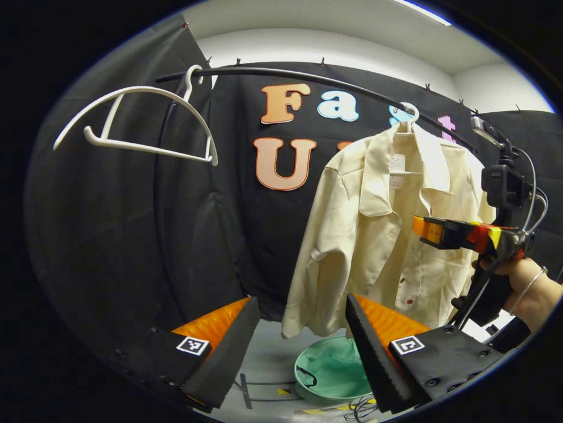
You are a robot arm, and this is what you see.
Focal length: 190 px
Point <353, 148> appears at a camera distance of 362 mm.
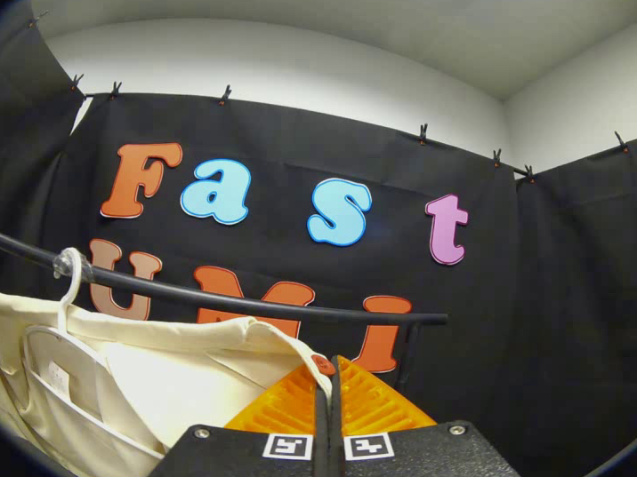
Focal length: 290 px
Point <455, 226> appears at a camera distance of 960 mm.
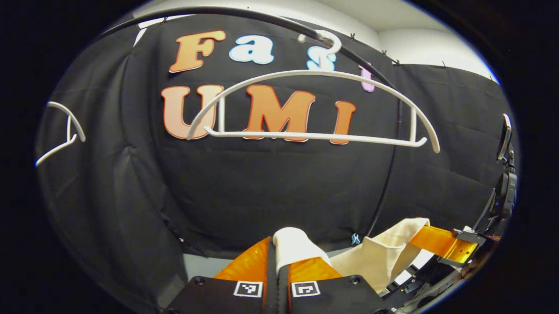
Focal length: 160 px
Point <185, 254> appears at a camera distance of 943 mm.
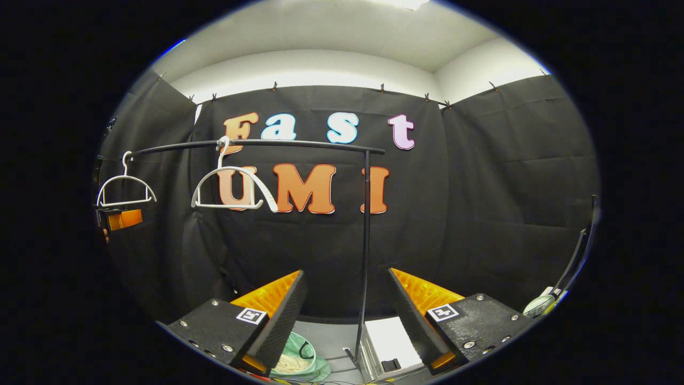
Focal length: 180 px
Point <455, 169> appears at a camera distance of 989 mm.
